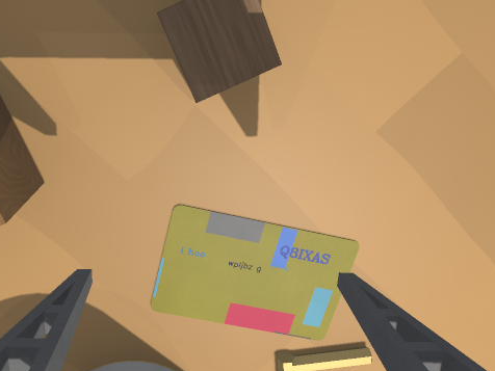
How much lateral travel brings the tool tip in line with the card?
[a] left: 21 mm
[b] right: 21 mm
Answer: b
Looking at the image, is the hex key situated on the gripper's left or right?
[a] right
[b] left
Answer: a
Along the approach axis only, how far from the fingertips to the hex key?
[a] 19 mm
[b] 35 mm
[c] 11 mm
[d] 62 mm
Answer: d
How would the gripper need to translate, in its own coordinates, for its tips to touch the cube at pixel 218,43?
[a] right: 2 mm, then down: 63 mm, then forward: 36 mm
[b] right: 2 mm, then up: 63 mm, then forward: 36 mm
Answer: b
